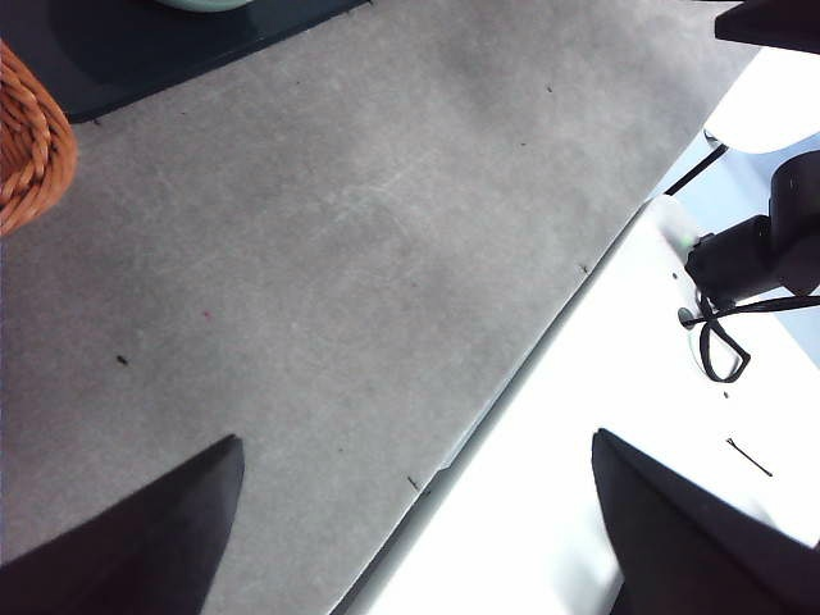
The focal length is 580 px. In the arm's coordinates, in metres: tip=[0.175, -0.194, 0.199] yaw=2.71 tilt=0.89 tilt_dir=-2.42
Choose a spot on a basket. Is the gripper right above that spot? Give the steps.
Basket: pixel (39, 154)
Where the gripper would land: (247, 519)
Error right in the picture ≈ -0.105 m
Error up in the picture ≈ 0.117 m
Picture right, in the arm's axes = (cos(yaw), sin(yaw)) = (cos(2.71), sin(2.71)) = (-0.908, 0.418)
Picture up, in the arm's axes = (-sin(yaw), cos(yaw)) = (-0.418, -0.908)
Move = error right · picture right + error up · picture up = -0.105 · (-0.908, 0.418) + 0.117 · (-0.418, -0.908) = (0.046, -0.150) m
Goal = tip + move = (0.175, -0.194) + (0.046, -0.150) = (0.221, -0.344) m
Length of the move = √(0.046² + (-0.150)²) = 0.157 m
Lined up (within 0.02 m)? 0.157 ≥ 0.02, so no
